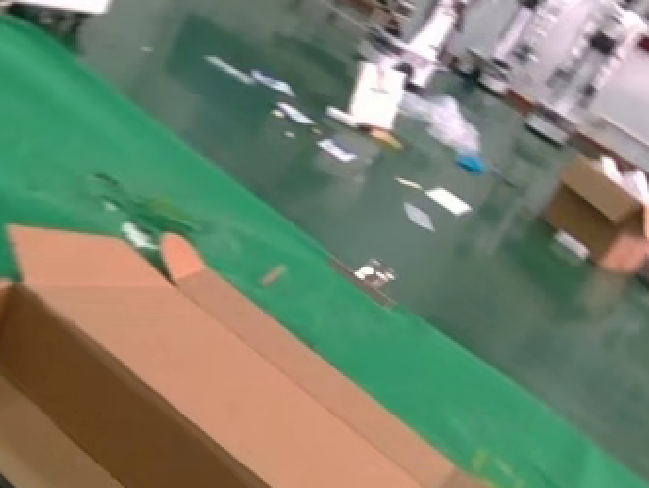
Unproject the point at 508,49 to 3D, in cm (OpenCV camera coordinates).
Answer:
(143.9, -152.1, 608.9)

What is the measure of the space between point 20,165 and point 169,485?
0.324 meters

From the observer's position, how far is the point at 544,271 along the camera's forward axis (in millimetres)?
3697

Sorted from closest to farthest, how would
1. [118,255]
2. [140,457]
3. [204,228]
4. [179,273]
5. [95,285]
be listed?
[140,457]
[95,285]
[118,255]
[179,273]
[204,228]

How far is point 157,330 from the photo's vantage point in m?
0.445

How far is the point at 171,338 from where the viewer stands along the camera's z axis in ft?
1.473

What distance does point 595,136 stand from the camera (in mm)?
5975

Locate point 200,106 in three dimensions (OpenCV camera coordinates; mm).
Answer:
(-529, -585, 3276)

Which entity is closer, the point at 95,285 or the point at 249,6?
the point at 95,285

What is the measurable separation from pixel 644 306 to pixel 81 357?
399.1 centimetres

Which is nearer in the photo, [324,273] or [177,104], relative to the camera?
[324,273]

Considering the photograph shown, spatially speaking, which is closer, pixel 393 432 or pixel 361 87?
pixel 393 432

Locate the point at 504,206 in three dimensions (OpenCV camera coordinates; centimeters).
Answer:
(94.2, -19.5, 407.2)

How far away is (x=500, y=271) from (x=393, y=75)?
120.4 cm

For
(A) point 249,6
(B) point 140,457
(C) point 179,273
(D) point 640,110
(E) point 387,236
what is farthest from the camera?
(D) point 640,110

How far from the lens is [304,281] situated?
0.661 m

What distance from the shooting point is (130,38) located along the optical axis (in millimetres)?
3545

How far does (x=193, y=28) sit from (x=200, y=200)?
363.3 centimetres

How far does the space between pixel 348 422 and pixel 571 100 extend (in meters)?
5.901

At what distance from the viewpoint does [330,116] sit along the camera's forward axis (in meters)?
3.954

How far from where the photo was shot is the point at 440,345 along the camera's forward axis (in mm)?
680

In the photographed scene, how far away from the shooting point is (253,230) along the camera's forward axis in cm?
68.9

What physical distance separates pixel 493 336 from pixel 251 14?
9.288 feet
